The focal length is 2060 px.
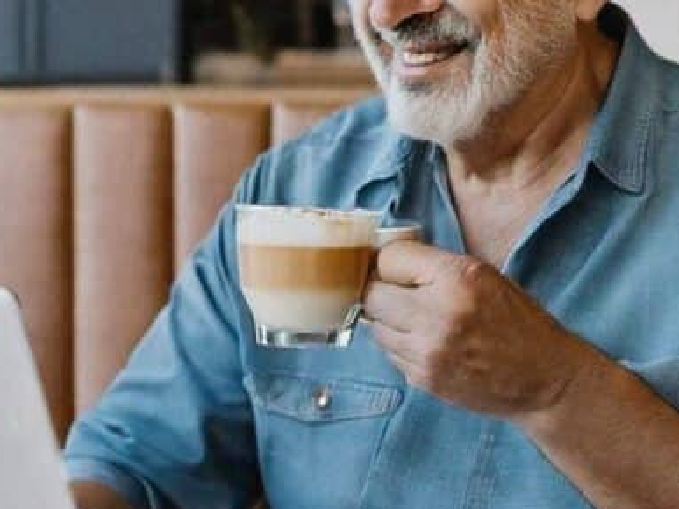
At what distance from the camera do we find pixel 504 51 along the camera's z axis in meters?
2.01

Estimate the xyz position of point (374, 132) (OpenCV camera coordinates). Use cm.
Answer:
(4, -13, 225)

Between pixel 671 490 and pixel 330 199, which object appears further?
pixel 330 199

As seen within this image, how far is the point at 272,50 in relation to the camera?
13.8 feet

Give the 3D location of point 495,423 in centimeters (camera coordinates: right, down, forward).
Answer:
(15, 16, 194)

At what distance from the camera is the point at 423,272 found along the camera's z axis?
1583 millimetres

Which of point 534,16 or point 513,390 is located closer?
point 513,390

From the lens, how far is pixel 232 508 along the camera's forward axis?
7.35 feet

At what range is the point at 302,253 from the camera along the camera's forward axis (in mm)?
1601

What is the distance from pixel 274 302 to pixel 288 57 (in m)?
2.74

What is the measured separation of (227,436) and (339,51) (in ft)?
7.52

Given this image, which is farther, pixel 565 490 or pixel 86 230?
pixel 86 230

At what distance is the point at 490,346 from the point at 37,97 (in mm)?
1414

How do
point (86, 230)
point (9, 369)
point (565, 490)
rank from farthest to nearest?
point (86, 230), point (565, 490), point (9, 369)

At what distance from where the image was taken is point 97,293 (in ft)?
9.22

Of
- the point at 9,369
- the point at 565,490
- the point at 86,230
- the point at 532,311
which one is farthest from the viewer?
the point at 86,230

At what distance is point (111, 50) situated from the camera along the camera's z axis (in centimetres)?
320

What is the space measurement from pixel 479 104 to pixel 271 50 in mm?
2199

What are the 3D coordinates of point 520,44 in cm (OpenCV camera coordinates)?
(18, -21, 203)

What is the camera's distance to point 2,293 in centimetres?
133

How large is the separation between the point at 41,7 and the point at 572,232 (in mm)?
1411

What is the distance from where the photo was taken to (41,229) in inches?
111

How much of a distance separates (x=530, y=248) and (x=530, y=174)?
14 centimetres
